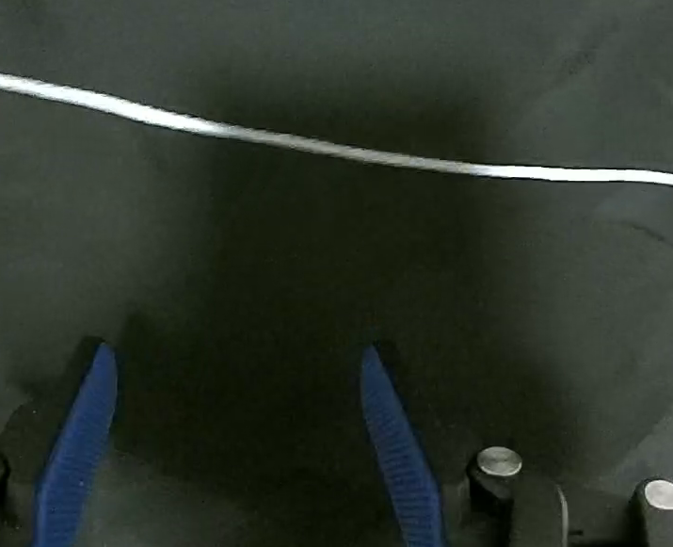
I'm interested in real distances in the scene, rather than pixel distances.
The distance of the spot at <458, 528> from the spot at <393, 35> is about 15.4cm.
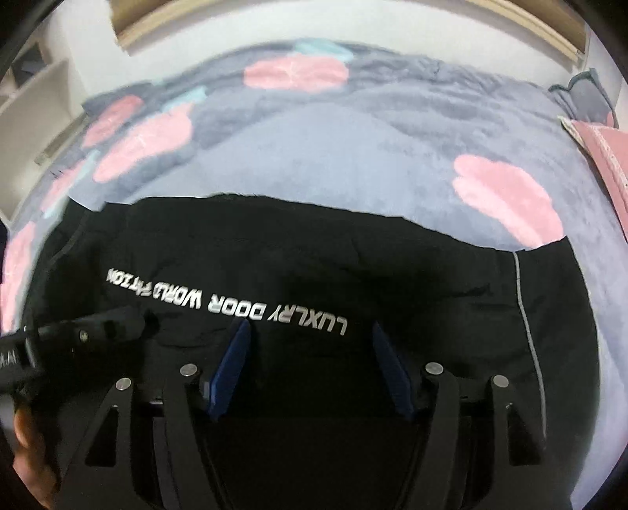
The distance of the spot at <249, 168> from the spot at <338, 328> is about 17.6cm.
